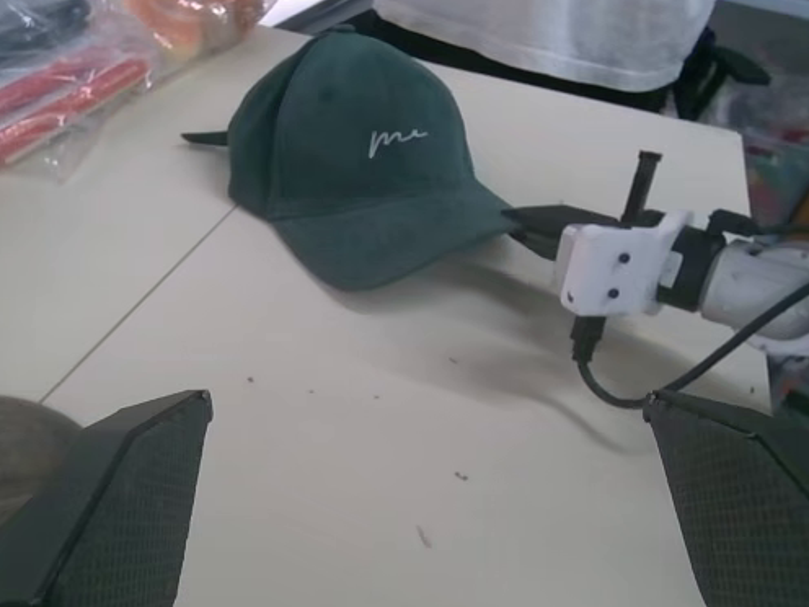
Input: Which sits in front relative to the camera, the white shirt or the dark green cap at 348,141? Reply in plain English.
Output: The nearer to the camera, of the white shirt and the dark green cap at 348,141, is the dark green cap.
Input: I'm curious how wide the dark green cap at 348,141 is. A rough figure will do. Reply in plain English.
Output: The true width of the dark green cap at 348,141 is 0.15m.
